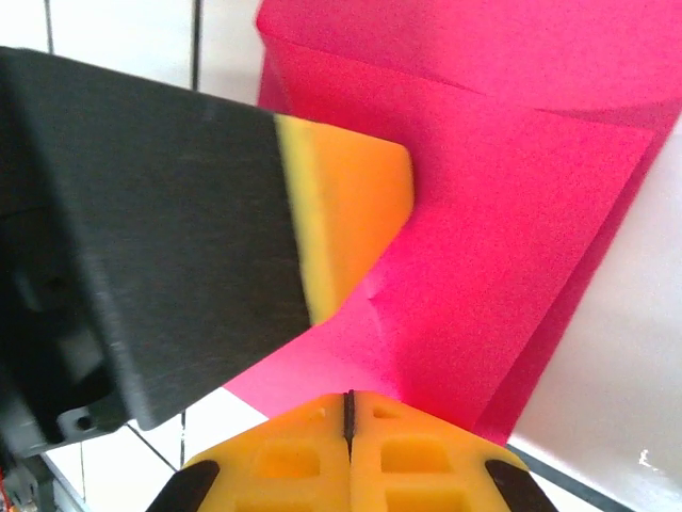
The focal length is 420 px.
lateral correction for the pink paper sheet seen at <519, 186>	right
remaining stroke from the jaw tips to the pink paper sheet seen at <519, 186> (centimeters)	1.4
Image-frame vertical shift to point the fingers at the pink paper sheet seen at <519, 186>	up
